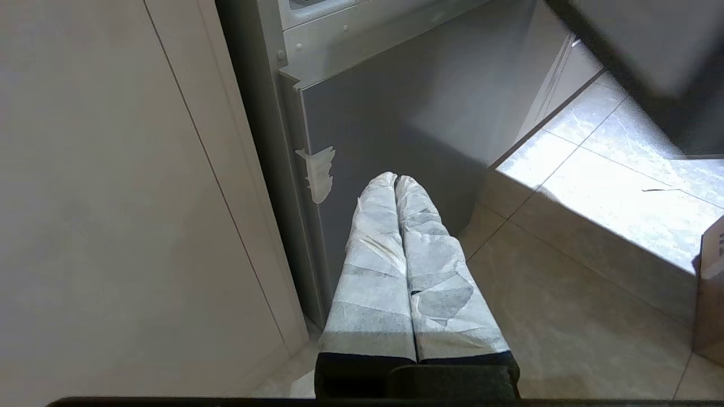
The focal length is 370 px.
Prompt: How far apart are the spot at (185, 186) and the spot at (171, 57) in real space, point to point (millimetres)? Answer in JSON.
Response: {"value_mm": 149}

Prompt: How far off is the spot at (287, 64) from whoever took this picture (millimetres)? Answer in JSON.
Response: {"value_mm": 434}

Prompt: Compute the depth of the spot at (278, 147) in camera coordinates. Measure in millimetres. Answer in JSON.
Response: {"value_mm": 497}

Prompt: Tell me the depth offset from the spot at (171, 57) to the spot at (557, 172). Measure in millimetres. Answer in JSON.
Response: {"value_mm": 1065}

Prompt: Between the spot at (641, 181) and the spot at (185, 186), which is at greater depth? Answer in JSON.
Response: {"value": "spot at (641, 181)"}

Prompt: depth from camera for the spot at (240, 17)
Measure in millimetres. Answer in JSON.
Response: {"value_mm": 396}

Prompt: I'd like to know the distance between the spot at (278, 147) and the spot at (641, 181). Measure in millimetres. Answer in JSON.
Response: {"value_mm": 1479}

Prompt: Quick check: how far is the spot at (557, 172) from the spot at (240, 17) (millimetres)? Answer in JSON.
Response: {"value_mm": 1363}

